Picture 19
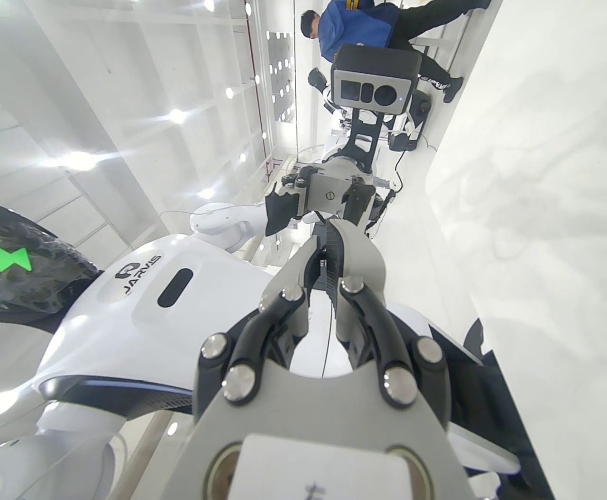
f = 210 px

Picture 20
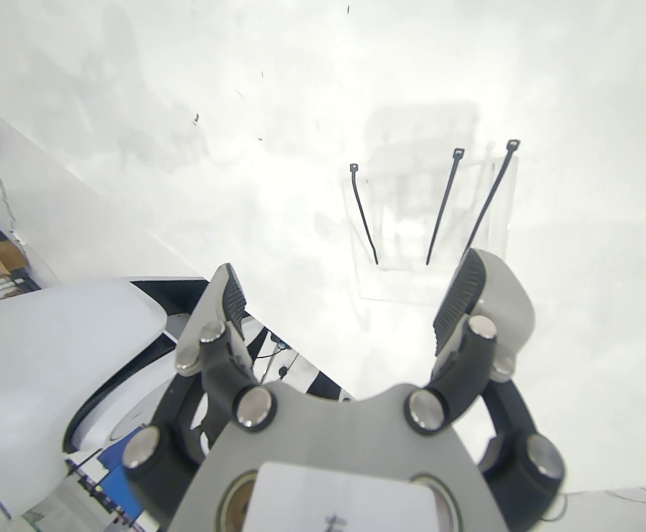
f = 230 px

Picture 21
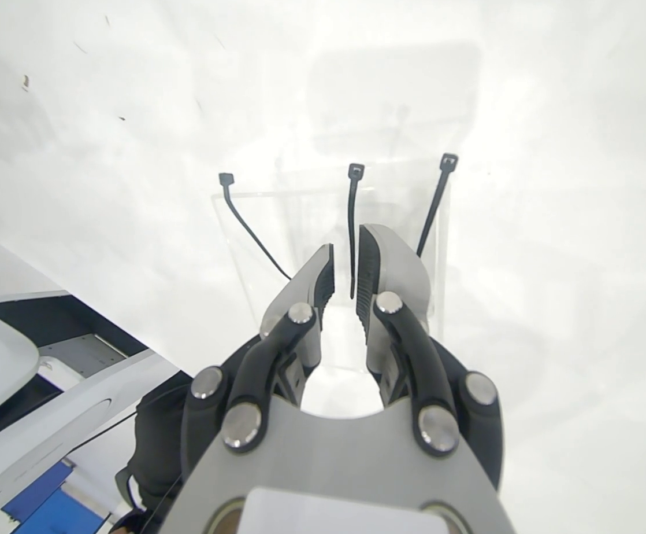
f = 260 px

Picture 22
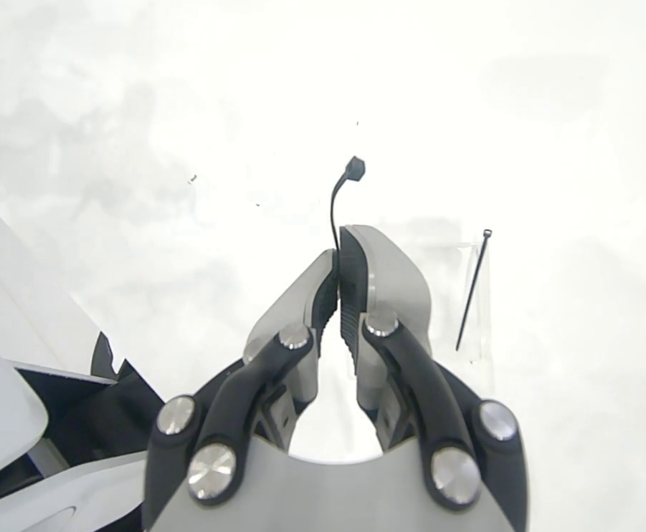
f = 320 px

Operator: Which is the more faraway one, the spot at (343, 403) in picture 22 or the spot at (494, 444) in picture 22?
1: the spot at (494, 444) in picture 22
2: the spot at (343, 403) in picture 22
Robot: 2
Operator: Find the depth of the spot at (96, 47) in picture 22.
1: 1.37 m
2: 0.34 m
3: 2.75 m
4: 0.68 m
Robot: 2
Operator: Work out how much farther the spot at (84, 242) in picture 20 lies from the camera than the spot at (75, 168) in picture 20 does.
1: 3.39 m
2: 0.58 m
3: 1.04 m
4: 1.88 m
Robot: 4
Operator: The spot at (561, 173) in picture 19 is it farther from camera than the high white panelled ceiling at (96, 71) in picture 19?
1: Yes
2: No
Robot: 2
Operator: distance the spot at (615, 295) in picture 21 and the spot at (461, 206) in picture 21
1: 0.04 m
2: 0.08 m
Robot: 2
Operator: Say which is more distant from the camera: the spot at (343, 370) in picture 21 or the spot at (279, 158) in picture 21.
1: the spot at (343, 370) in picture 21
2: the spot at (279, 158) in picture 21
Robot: 1
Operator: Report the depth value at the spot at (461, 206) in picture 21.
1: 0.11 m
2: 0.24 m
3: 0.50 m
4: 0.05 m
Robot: 1
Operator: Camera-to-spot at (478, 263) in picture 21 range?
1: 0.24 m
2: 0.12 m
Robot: 2
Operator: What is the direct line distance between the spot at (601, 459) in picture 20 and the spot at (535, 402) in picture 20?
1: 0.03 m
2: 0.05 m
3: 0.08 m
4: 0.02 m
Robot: 3
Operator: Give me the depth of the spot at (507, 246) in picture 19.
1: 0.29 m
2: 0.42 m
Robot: 1
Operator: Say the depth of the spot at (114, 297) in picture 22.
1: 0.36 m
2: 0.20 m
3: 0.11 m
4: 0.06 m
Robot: 1
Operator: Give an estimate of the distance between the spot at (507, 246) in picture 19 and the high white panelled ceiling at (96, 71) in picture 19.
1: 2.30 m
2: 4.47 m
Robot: 2
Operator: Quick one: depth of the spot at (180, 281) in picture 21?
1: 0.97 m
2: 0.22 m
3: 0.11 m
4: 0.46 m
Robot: 2
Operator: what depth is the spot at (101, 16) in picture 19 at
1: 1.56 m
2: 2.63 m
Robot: 2
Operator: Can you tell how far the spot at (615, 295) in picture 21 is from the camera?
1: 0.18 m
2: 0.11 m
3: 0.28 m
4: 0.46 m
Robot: 2
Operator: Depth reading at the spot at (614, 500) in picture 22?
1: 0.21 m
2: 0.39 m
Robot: 1
